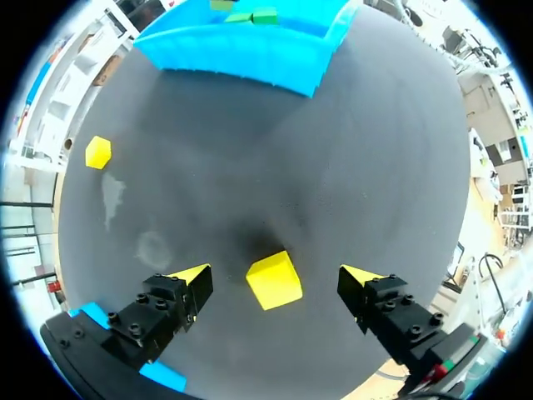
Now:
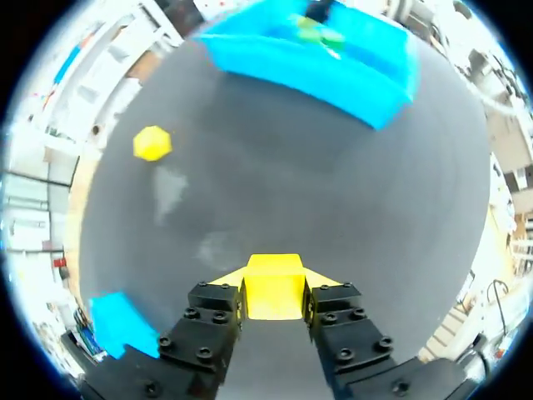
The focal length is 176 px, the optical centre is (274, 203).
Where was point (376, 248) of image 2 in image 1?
[323, 234]
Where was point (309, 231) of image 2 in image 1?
[238, 220]
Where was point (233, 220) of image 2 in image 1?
[164, 216]
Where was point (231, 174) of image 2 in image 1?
[160, 169]
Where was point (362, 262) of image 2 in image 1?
[308, 251]
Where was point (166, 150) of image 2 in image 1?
[109, 157]
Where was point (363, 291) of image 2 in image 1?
[316, 285]
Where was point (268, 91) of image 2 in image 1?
[197, 80]
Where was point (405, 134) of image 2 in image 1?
[353, 101]
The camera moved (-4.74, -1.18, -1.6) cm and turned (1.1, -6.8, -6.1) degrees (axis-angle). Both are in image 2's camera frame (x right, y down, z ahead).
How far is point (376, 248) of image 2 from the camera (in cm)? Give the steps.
Same point in image 1: (323, 234)
Lens distortion: too large to triangulate
Depth: about 15.1 cm
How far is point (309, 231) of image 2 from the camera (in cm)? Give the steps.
Same point in image 1: (238, 220)
Lens distortion: small
Without the rotation = (238, 220) rotated by (-1.1, 6.8, 6.1) degrees = (258, 220)
Shift in x = 258 - 309 = -51 px
Pixels from centre = 258 - 274 = -16 px
Depth = (focal length * move right - pixels from centre * move ahead) / shift = (176 * (-4.74) - (-16) * (-1.6)) / (-51) = (-834.24 - 25.6) / (-51) = -859.84 / (-51) = 16.9 cm
